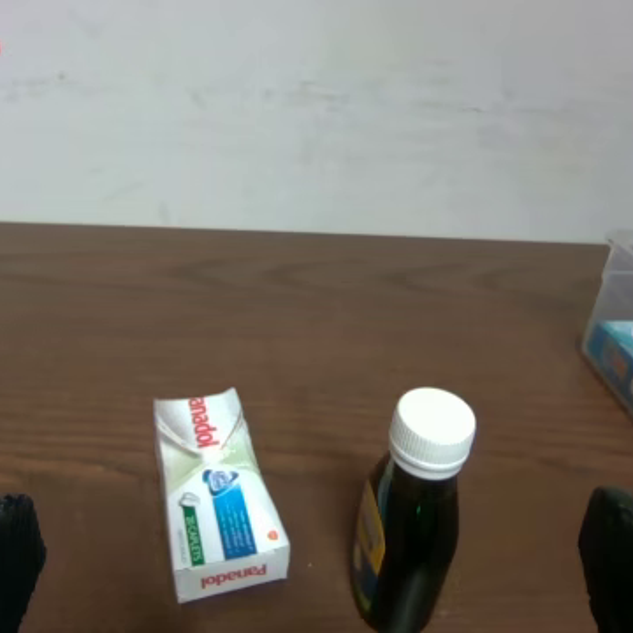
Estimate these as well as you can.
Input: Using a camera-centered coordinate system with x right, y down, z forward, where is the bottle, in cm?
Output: (4.2, 8.8, 22.1)
